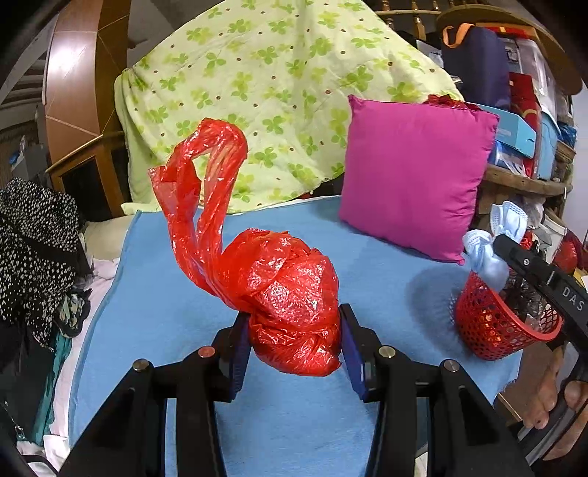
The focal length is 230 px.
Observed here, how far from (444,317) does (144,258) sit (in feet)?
2.525

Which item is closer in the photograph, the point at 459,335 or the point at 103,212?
the point at 459,335

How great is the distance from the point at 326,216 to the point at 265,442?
2.119 feet

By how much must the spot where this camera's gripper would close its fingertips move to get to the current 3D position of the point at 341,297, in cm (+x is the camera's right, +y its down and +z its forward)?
(9.3, 5.3, 28.9)

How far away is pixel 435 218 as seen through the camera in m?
0.415

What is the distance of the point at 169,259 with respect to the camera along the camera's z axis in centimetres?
57.3

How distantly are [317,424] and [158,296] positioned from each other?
1.415ft

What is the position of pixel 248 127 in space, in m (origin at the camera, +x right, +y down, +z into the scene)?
(-0.203, -0.572, 0.909)

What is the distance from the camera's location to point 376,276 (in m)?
0.462

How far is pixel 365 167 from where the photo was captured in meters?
0.511

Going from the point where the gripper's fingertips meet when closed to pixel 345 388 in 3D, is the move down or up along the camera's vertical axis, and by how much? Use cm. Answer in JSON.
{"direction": "down", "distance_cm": 15.5}

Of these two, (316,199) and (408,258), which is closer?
(408,258)

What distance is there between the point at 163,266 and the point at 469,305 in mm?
707

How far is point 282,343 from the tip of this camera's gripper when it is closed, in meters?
0.034

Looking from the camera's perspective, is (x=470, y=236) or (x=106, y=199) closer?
(x=470, y=236)

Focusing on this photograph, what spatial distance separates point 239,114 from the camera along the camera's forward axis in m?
0.875

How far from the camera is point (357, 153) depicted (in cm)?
52.4

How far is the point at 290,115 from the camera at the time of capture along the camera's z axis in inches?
35.77

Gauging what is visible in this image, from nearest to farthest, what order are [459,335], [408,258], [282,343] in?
1. [282,343]
2. [459,335]
3. [408,258]

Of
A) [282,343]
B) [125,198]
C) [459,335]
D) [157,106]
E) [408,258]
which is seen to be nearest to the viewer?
[282,343]

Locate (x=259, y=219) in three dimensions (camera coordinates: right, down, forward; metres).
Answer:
(-0.110, -0.106, 0.738)

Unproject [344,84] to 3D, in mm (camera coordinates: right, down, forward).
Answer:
(187, -607, 636)

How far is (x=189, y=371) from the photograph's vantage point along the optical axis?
66 mm

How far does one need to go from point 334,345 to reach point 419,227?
17.79 inches

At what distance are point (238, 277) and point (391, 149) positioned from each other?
0.492 metres

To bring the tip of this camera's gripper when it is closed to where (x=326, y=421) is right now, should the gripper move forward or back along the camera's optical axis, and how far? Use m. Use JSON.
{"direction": "forward", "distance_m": 0.098}

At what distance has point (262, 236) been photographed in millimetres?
114
